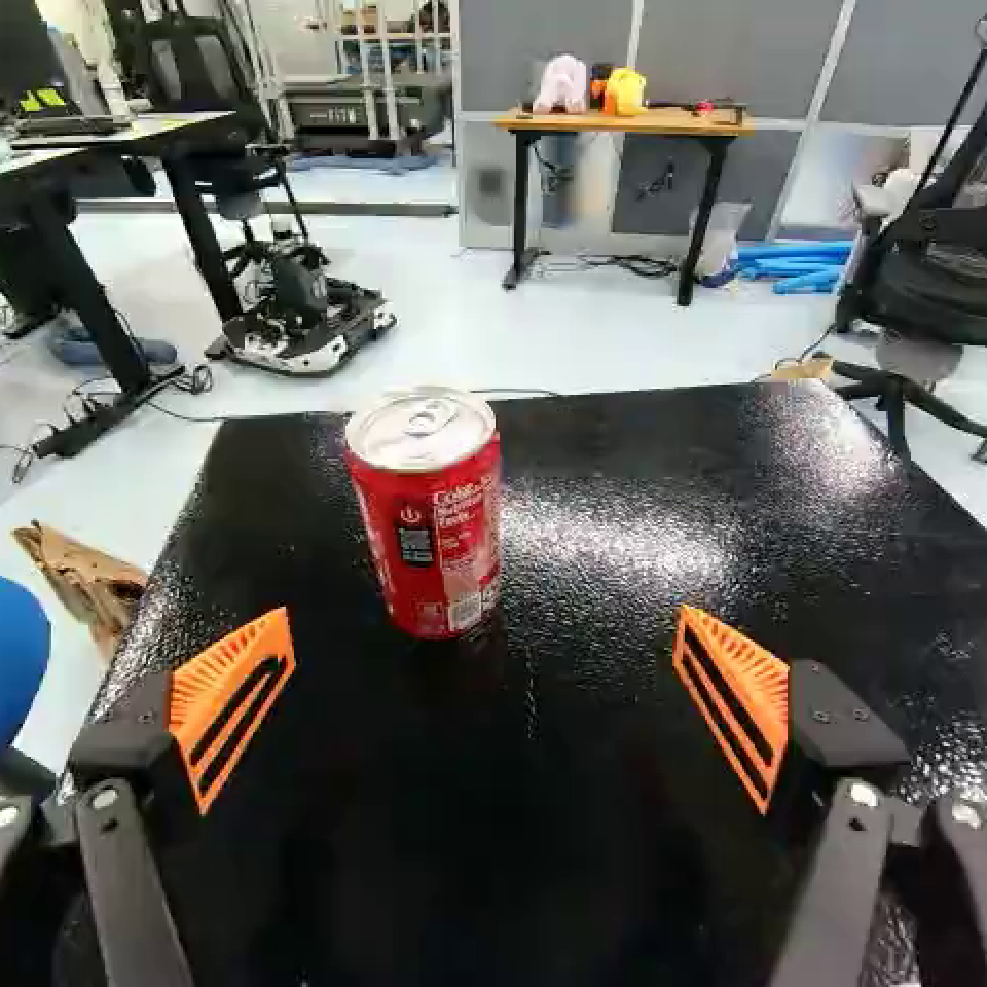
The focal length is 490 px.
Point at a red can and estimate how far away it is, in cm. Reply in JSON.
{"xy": [424, 447], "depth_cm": 17.3}
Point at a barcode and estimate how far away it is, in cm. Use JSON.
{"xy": [465, 611], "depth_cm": 22.4}
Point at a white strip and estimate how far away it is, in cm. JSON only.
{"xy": [839, 42], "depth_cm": 203.7}
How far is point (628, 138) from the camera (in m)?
2.405
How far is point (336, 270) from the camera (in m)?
2.771
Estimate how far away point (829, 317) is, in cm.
227.6
